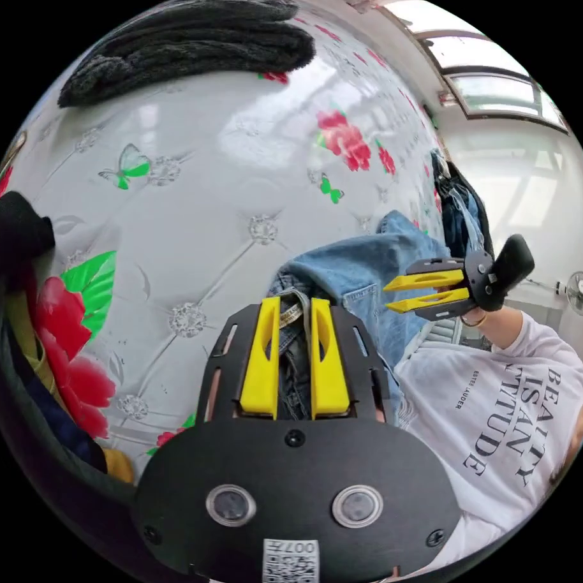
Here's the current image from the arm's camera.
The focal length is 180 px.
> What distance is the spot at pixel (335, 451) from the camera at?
1.6 inches
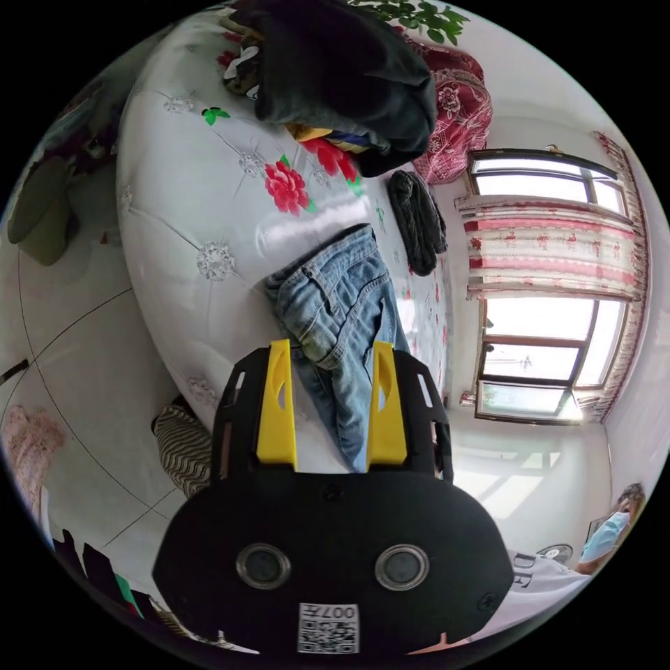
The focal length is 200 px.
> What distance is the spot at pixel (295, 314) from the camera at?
7.6 inches
